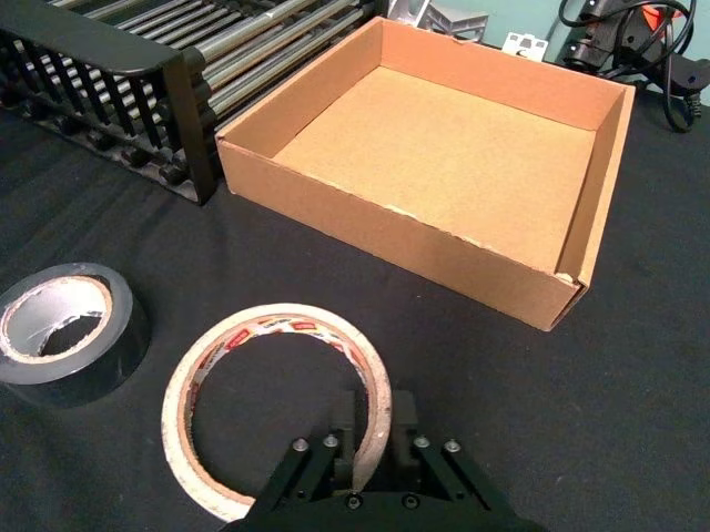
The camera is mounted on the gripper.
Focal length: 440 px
Input: closer to camera: the spot at x=142, y=511 or the spot at x=20, y=215?
(A) the spot at x=20, y=215
(B) the spot at x=142, y=511
Output: B
Input: How far from the camera would you say the spot at x=286, y=160 is?
(A) 16.5 cm
(B) 28.8 cm
(C) 9.5 cm
Output: B
Input: Estimate how far from the lens the spot at x=617, y=285 is.
(A) 23.7 cm
(B) 15.7 cm
Output: A
Input: From the spot at x=142, y=511, how far is the spot at x=617, y=285?
(A) 14.1 cm
(B) 76.2 cm
(C) 43.4 cm
(D) 24.7 cm
Output: D
Input: Depth-wise, the spot at x=362, y=354 or the spot at x=554, y=203: which comes first?
(A) the spot at x=554, y=203
(B) the spot at x=362, y=354
Output: B
Input: how about the spot at x=565, y=161, is it farther than 20 cm from the camera
(A) Yes
(B) No
Output: A
